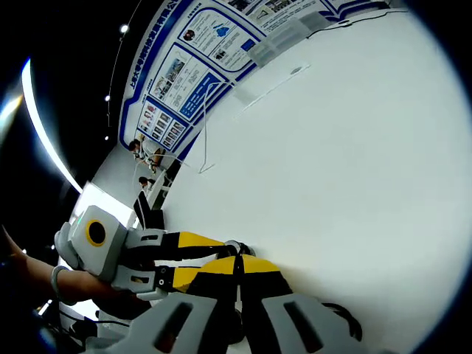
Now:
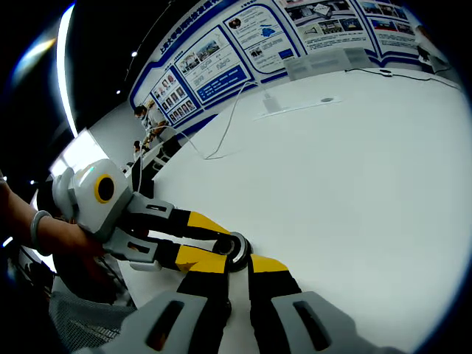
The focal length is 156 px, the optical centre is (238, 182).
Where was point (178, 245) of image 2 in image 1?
[173, 269]
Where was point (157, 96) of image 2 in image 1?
[144, 129]
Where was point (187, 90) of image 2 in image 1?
[170, 113]
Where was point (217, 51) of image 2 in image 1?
[184, 66]
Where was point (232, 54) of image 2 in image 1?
[199, 64]
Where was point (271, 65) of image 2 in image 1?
[239, 61]
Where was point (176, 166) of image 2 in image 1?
[177, 189]
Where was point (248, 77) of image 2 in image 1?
[222, 81]
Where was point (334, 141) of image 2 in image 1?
[311, 108]
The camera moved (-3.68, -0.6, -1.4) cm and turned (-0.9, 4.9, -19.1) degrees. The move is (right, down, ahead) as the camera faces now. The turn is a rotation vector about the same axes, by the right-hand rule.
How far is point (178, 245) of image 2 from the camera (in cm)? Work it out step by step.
In image 1: (173, 269)
Lens distortion: too large to triangulate
Depth: about 12.8 cm
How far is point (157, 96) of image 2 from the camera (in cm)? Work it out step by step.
In image 1: (144, 129)
Lens distortion: too large to triangulate
Depth: about 281.7 cm
